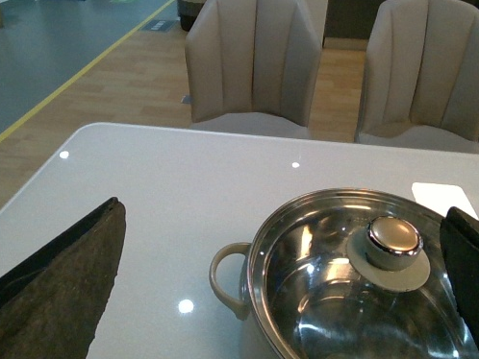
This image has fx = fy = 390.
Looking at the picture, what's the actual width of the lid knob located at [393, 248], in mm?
45 millimetres, roughly.
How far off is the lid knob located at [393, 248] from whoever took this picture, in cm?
Its depth is about 31.0 centimetres.
